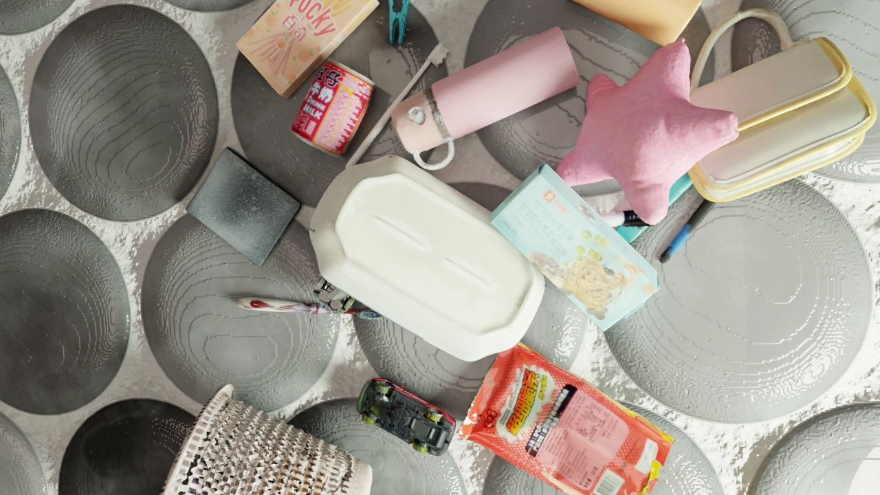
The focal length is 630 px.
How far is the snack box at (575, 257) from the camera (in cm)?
65.7
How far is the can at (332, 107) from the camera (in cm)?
71.0
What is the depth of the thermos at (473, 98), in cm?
67.8
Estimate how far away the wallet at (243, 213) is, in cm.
76.5
